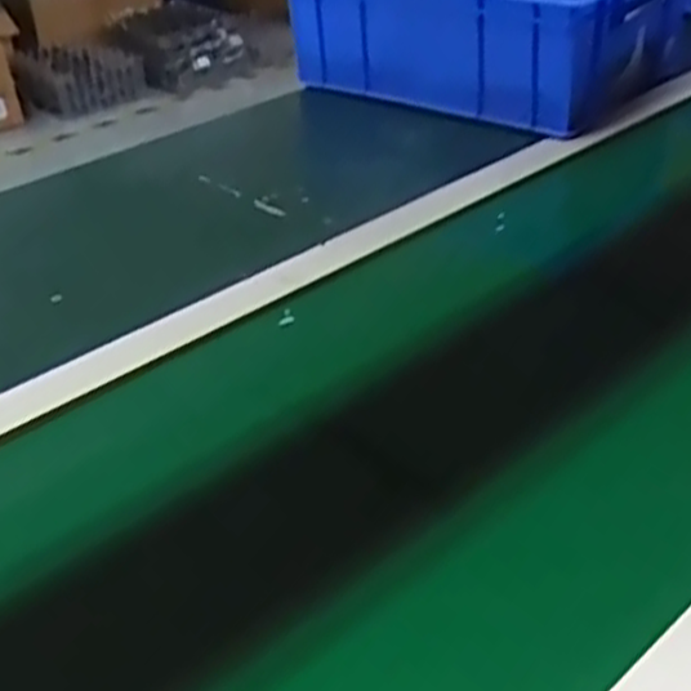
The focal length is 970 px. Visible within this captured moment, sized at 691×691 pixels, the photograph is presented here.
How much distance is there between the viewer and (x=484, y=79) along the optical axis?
1.042m

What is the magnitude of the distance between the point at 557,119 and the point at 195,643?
62.3cm

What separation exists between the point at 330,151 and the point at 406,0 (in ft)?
0.757

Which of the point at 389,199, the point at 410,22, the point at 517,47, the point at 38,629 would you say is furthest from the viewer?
the point at 389,199

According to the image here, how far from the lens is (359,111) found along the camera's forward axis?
1195 millimetres

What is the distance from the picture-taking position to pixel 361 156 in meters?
1.227

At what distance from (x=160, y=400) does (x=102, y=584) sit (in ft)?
0.501

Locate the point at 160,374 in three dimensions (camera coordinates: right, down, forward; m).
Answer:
(-0.150, 0.023, 0.787)

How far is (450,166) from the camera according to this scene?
1.189 meters

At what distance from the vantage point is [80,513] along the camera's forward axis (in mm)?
770

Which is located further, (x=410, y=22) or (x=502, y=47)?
(x=410, y=22)

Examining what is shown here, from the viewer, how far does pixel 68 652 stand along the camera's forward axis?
0.766 metres

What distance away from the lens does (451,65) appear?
106.9 cm

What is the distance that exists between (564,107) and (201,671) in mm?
636

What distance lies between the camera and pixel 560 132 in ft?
3.329

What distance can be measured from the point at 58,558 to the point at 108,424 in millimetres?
111

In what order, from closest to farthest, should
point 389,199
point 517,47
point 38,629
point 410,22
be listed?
point 38,629 < point 517,47 < point 410,22 < point 389,199

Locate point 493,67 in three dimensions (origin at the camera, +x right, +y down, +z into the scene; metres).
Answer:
(0.155, -0.291, 1.019)

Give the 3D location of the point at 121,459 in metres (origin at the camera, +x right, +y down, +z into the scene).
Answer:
(-0.180, 0.092, 0.782)

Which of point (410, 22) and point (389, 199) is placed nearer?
point (410, 22)

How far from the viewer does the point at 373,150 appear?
3.976 ft

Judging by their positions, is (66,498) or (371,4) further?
(371,4)
